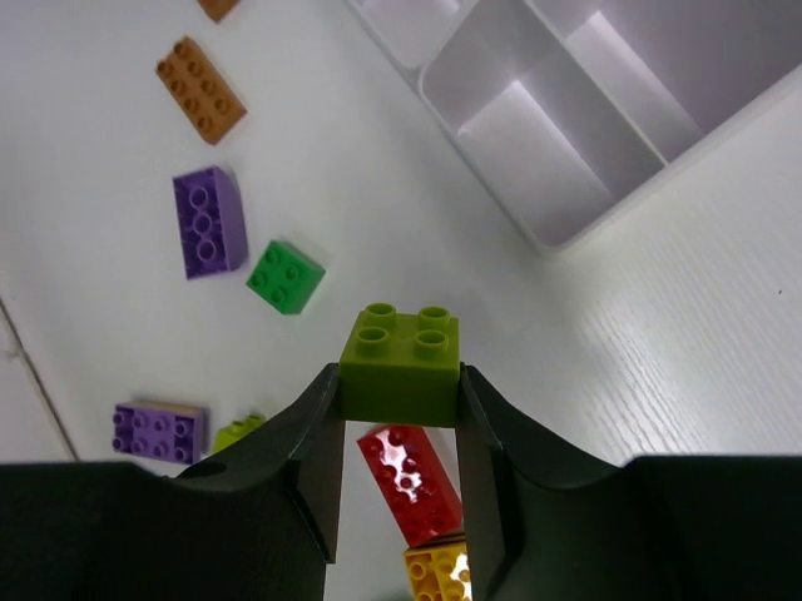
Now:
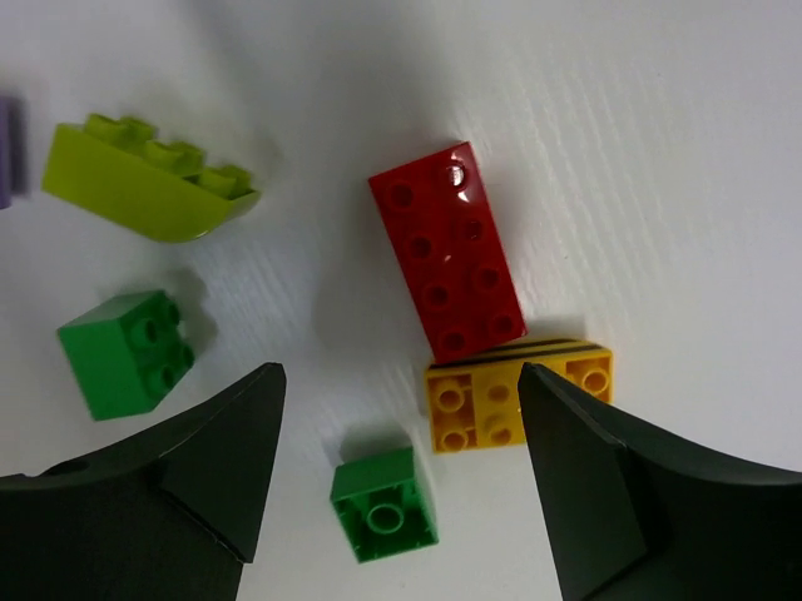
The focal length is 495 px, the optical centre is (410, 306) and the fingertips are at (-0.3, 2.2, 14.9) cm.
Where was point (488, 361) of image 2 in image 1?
[438, 544]
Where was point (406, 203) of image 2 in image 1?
[378, 450]
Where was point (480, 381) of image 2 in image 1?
[435, 558]
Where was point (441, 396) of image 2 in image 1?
[411, 568]
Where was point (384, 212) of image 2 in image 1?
[366, 457]
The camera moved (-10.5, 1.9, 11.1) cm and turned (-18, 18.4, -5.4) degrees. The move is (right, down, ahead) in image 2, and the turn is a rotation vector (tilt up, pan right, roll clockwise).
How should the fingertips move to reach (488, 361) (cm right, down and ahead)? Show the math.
Same point in image 1: (438, 544)
Lens distortion: small
Without the rotation = (438, 544) rotated by (18, -18.4, 5.4) degrees = (265, 371)
Disparity in x = 265 - 488 = -223 px
Pixels from centre = 265 - 410 = -145 px
Depth = (focal length · move right - pixels from centre · move ahead) / disparity = (495 · (-10.5) - (-145) · 11.1) / (-223) = (-5197.5 - (-1609.5)) / (-223) = -3588 / (-223) = 16.1 cm
Right of the camera = (x - centre x) · depth / focal length = (488 - 410) · 16.1 / 495 = 2.5 cm
Down from the camera = (y - centre y) · depth / focal length = (361 - 306) · 16.1 / 495 = 1.8 cm
From the fingertips = (right, down, depth) - fingertips = (2.5, 1.8, 16.1) - (-0.3, 2.2, 14.9) = (2.8, -0.4, 1.2) cm
Between the fingers? maybe
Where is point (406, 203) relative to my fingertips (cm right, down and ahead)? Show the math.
Same point in image 1: (378, 450)
Lens distortion: small
Without the rotation = (378, 450) rotated by (18, -18.4, 5.4) degrees = (206, 283)
Disparity in x = 206 - 406 = -200 px
Pixels from centre = 206 - 410 = -204 px
Depth = (focal length · move right - pixels from centre · move ahead) / disparity = (495 · (-10.5) - (-204) · 11.1) / (-200) = (-5197.5 - (-2264.4)) / (-200) = -2933.1 / (-200) = 14.7 cm
Right of the camera = (x - centre x) · depth / focal length = (406 - 410) · 14.7 / 495 = -0.1 cm
Down from the camera = (y - centre y) · depth / focal length = (203 - 306) · 14.7 / 495 = -3.1 cm
From the fingertips = (right, down, depth) - fingertips = (-0.1, -3.1, 14.7) - (-0.3, 2.2, 14.9) = (0.2, -5.3, -0.2) cm
Between the fingers? no
